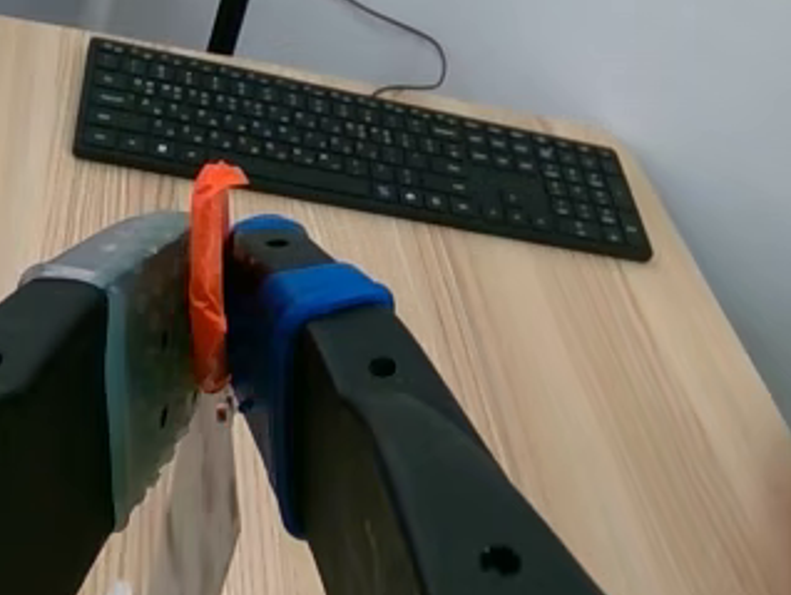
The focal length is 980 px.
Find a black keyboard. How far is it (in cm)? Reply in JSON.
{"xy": [157, 110], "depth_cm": 63.9}
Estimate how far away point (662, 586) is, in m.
0.498
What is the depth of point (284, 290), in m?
0.105
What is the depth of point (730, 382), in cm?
63.4
